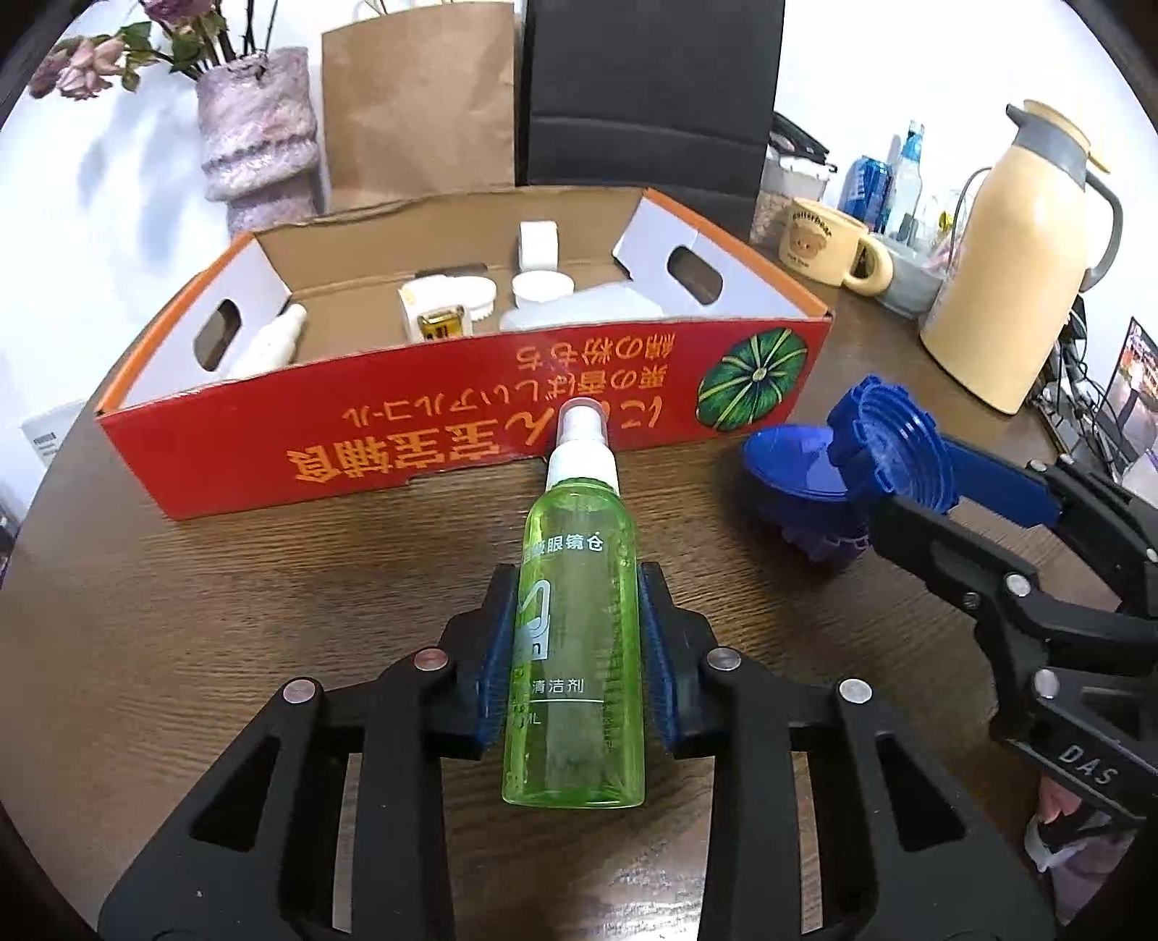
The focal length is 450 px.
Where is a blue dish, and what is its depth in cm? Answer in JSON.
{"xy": [788, 463], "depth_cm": 16.8}
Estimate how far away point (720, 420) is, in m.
0.203
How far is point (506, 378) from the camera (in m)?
0.150
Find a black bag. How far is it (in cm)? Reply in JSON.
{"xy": [643, 95], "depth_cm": 31.4}
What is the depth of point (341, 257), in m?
0.287
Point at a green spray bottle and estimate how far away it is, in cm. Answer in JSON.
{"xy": [579, 638], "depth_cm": 9.3}
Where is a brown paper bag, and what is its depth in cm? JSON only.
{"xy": [420, 100], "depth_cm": 31.0}
